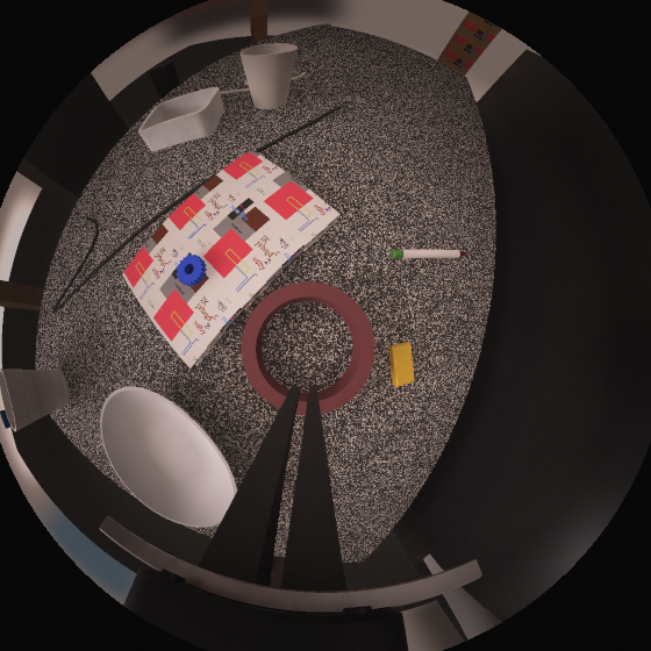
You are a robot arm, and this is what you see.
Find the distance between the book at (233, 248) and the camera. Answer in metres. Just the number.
0.154
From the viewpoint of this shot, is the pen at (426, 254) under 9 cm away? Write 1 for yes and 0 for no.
0
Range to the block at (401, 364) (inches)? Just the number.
6.9
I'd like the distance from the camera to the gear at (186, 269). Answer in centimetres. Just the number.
14.3
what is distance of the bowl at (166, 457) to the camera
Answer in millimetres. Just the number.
147
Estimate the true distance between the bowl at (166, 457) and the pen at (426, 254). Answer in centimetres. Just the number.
33.0
